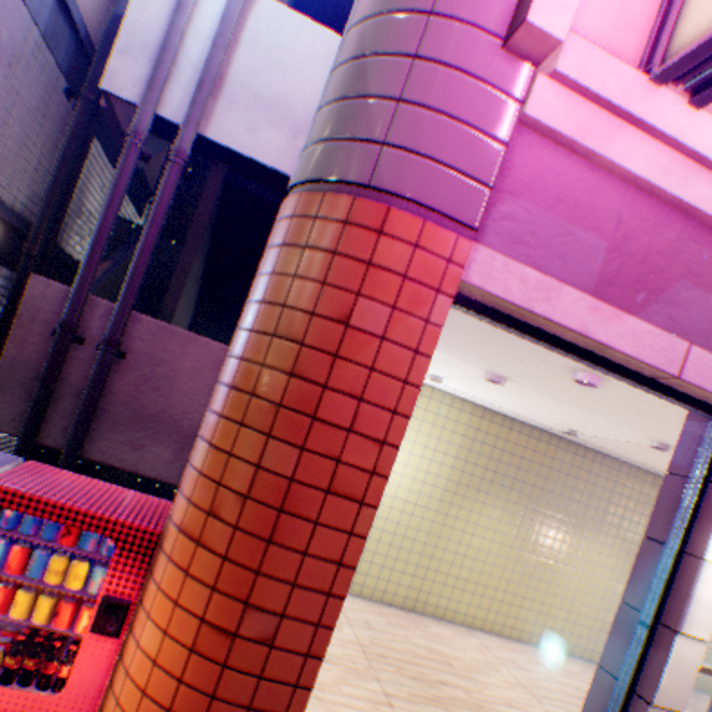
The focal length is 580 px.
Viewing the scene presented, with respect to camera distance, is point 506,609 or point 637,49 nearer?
point 637,49

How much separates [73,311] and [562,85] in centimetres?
612

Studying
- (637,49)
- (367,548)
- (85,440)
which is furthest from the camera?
(367,548)

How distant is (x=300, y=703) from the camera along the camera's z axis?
10.8ft

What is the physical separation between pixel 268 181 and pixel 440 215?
798cm

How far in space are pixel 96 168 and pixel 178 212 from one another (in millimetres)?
6040

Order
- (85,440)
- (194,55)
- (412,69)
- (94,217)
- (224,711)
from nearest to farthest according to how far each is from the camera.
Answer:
(224,711), (412,69), (85,440), (194,55), (94,217)

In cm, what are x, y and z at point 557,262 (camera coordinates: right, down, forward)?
(131, -58, 381)

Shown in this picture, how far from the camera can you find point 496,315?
3.93 metres

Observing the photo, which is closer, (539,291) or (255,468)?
(255,468)

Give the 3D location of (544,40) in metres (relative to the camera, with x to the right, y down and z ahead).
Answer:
(1.08, -1.76, 3.50)

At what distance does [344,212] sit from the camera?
363 cm

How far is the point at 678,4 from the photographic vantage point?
3566 millimetres

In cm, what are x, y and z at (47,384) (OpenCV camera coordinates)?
(-382, 39, 728)

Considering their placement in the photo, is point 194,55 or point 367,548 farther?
point 367,548

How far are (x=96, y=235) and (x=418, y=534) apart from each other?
7739 millimetres

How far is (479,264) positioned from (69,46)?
809 centimetres

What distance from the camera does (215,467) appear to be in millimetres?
3581

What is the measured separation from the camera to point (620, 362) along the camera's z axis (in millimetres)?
4125

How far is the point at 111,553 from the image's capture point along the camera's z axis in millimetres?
3834

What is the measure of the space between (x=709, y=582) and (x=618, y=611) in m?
0.79

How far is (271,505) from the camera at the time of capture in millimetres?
3362

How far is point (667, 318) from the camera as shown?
3.98 m
